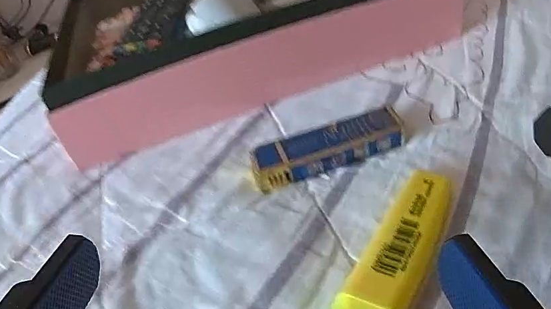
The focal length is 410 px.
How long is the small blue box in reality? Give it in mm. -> 80mm
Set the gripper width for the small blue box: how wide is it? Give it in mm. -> 23mm
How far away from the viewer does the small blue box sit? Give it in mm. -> 198mm
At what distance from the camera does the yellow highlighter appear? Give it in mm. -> 138mm
